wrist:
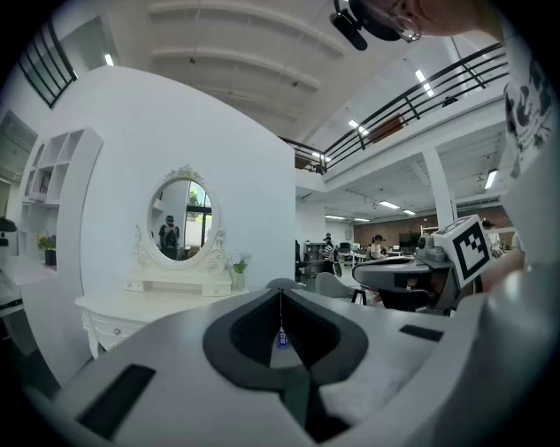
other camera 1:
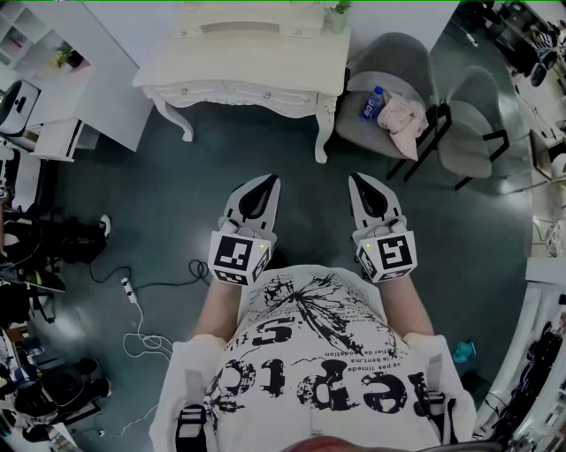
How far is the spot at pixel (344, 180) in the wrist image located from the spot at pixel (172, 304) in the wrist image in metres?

Around 3.79 m

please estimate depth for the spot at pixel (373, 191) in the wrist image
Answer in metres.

Around 3.55 m

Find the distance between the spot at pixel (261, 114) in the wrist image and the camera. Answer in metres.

Around 3.39 m

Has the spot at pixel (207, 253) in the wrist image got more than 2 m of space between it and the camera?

No

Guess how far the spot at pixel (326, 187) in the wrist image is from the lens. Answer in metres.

Around 3.85 m

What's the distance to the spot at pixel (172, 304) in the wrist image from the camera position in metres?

Around 0.54 m

